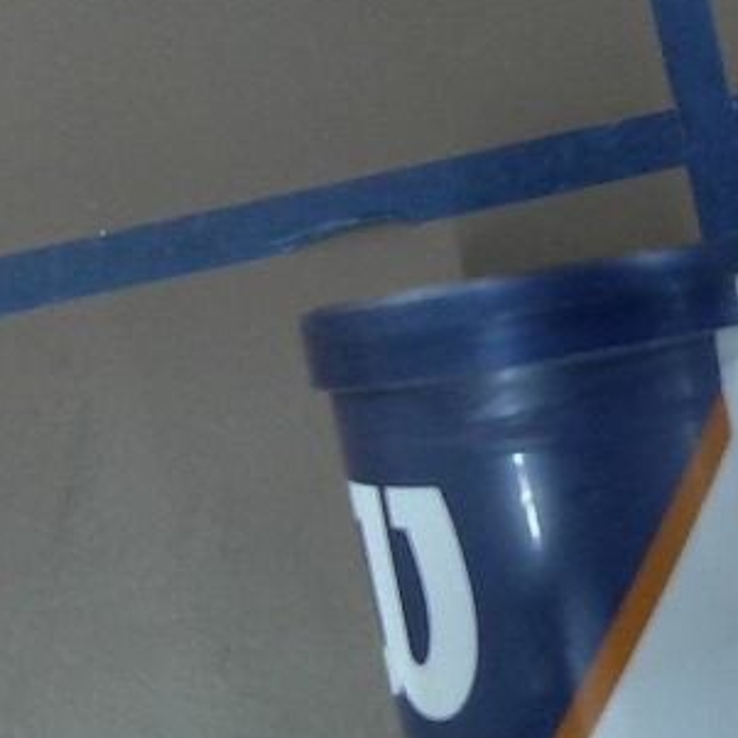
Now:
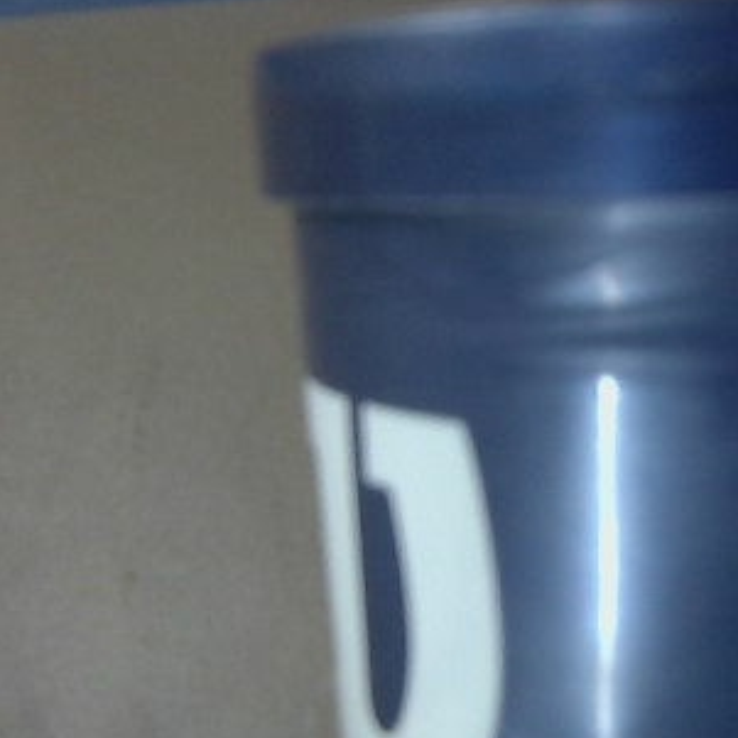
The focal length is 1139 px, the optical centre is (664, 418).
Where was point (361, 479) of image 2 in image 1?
[389, 527]
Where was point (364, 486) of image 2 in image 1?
[391, 531]
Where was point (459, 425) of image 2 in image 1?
[435, 489]
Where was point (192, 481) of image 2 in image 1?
[262, 577]
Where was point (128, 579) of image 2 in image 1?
[224, 652]
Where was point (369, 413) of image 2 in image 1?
[388, 492]
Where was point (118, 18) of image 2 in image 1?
[186, 280]
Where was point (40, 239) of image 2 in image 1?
[146, 428]
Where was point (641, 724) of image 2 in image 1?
[539, 630]
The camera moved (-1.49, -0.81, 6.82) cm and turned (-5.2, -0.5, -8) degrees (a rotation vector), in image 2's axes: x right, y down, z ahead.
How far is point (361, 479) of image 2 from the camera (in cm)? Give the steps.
Match in image 1: (389, 527)
Lens distortion: small
With the camera's turn undone = (389, 527) rotated by (5.2, 0.5, 8) degrees = (395, 385)
Parallax in y = 385 - 479 = -94 px
Pixels from centre = 385 - 418 = -33 px
Depth = (focal length × move down - pixels from centre × move ahead) / parallax = (1139 × (-0.81) - (-33) × 6.82) / (-94) = (-922.59 - (-225.06)) / (-94) = -697.53 / (-94) = 7.4 cm
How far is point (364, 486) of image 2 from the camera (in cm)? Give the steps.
Match in image 1: (391, 531)
Lens distortion: small
With the camera's turn undone = (391, 531) rotated by (5.2, 0.5, 8) degrees = (397, 389)
Parallax in y = 389 - 486 = -97 px
Pixels from centre = 389 - 418 = -29 px
Depth = (focal length × move down - pixels from centre × move ahead) / parallax = (1139 × (-0.81) - (-29) × 6.82) / (-97) = (-922.59 - (-197.78)) / (-97) = -724.81 / (-97) = 7.5 cm
